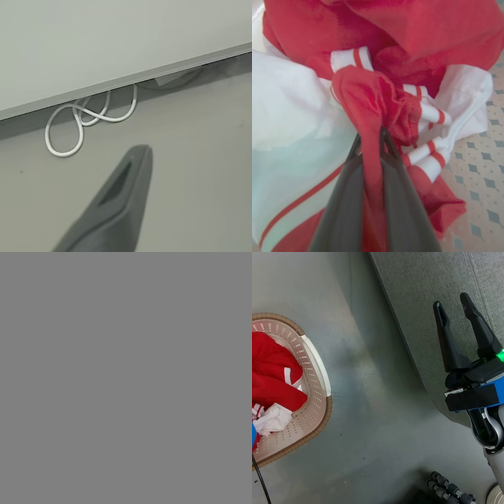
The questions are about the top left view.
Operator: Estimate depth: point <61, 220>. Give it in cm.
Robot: 64.0 centimetres.
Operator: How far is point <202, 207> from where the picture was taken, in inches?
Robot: 21.3 inches.
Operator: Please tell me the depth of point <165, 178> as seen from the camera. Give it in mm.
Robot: 612 millimetres.
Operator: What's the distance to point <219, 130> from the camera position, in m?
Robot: 0.639 metres.
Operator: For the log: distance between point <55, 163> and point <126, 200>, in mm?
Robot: 680 millimetres.
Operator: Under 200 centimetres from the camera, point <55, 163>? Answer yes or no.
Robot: Yes.
